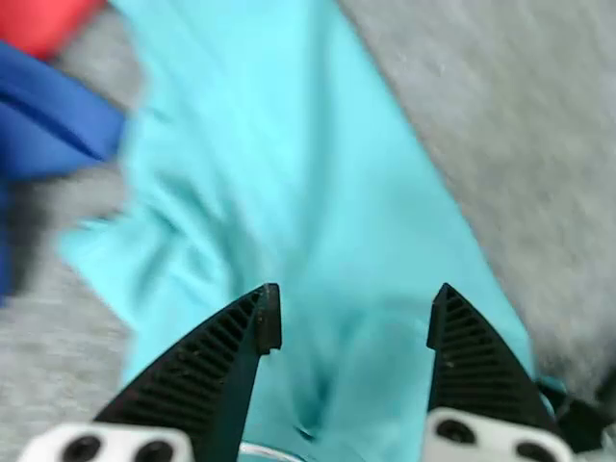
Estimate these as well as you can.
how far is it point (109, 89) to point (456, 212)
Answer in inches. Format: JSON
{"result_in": 6.6}
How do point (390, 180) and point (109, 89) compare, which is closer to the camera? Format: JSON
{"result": "point (109, 89)"}
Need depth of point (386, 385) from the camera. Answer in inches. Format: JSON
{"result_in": 9.5}
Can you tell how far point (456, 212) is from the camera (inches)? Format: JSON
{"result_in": 8.6}
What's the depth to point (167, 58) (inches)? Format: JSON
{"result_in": 7.0}
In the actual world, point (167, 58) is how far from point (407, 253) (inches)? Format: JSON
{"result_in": 5.6}
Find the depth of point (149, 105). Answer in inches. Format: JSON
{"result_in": 7.2}
